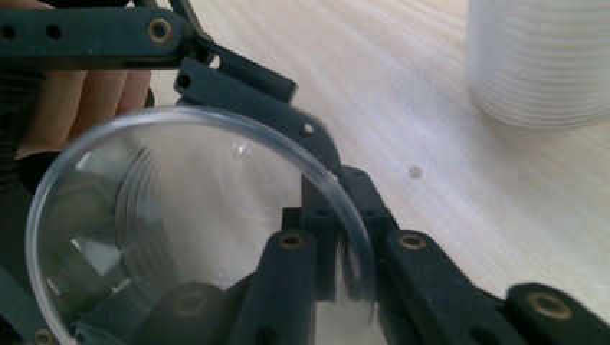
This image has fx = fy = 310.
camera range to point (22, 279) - 7.0 centimetres.
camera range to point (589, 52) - 10.0 centimetres.
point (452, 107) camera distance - 16.2 centimetres.
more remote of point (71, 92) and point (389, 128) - Point (389, 128).
